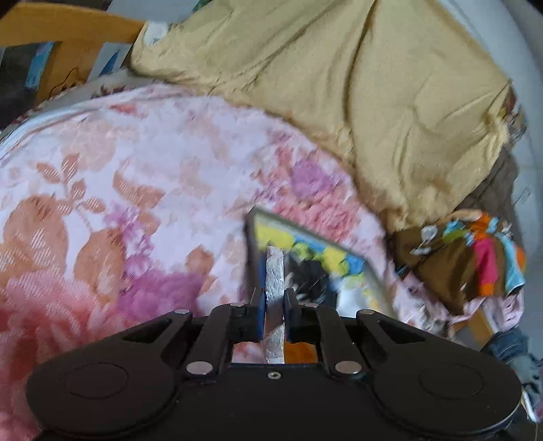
the brown multicoloured cloth near 475,265 depth beyond the point at 153,357 - 19.6 in.
camera range to the point at 486,299 - 21.7 in.
more distant: the point at 419,312 or the point at 474,104 - The point at 474,104.
